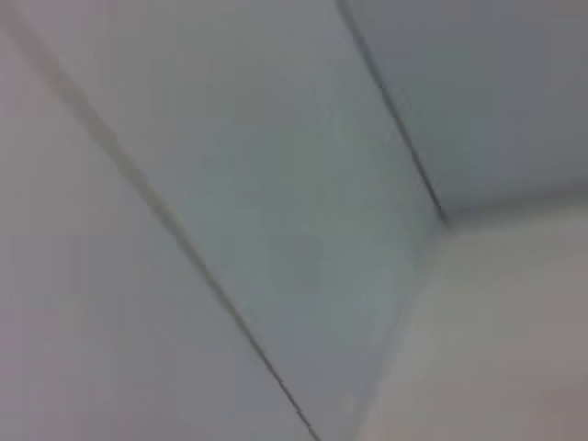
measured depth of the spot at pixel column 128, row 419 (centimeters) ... 37.2
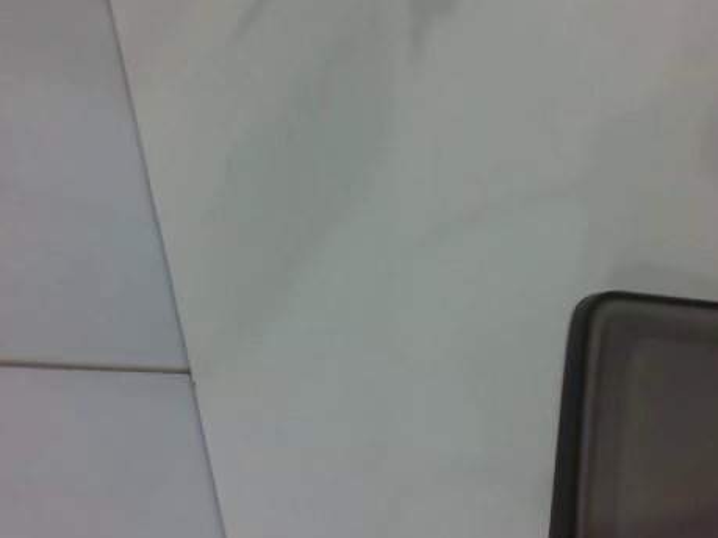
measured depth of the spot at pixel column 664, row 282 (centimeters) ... 27.6
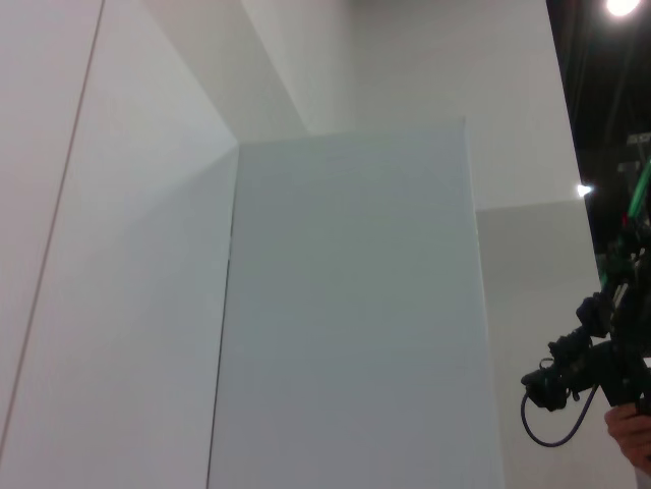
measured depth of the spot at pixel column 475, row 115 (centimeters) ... 200.9
